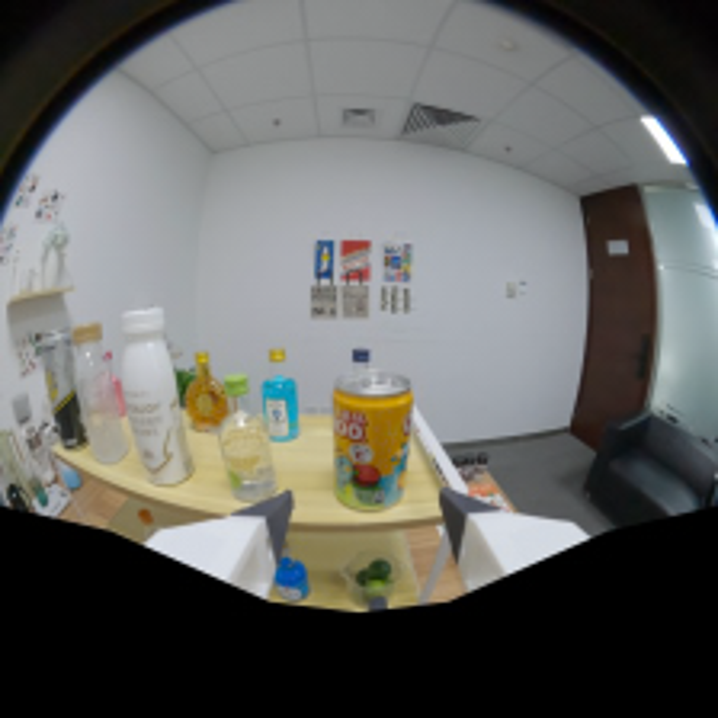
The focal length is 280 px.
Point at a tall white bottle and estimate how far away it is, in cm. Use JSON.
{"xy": [155, 395], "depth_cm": 17.0}
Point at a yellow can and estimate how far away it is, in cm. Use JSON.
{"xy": [373, 440], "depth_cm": 16.9}
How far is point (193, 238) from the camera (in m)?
1.70
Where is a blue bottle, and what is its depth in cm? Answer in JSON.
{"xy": [280, 399], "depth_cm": 27.6}
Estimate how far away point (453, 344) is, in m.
2.05
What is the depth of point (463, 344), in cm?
205.2
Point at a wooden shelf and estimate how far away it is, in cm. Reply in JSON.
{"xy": [312, 504], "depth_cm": 19.1}
